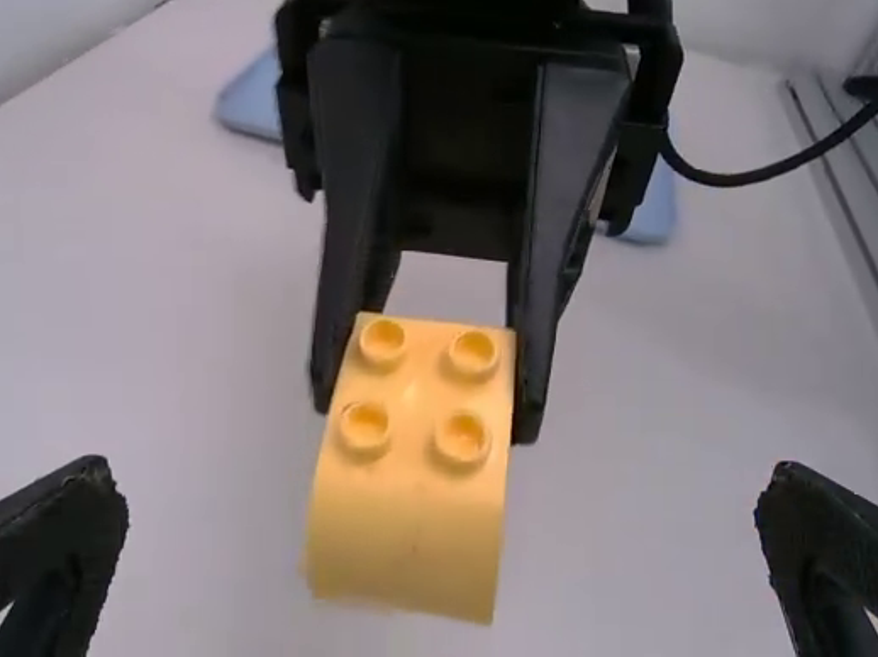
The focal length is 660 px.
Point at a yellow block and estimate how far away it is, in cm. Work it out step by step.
Location: (412, 473)
Opposite edges: (396, 607), (428, 320)
Apparent size = sqrt((428 - 396)^2 + (607 - 320)^2) = 289 px
Real size ≈ 4.7 cm
Distance from the camera = focal length * real size / apparent size = 660 * 4.7 / 289 = 10.7 cm
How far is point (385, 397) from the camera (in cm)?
11.1
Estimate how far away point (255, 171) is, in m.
0.485
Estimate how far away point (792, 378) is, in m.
0.422
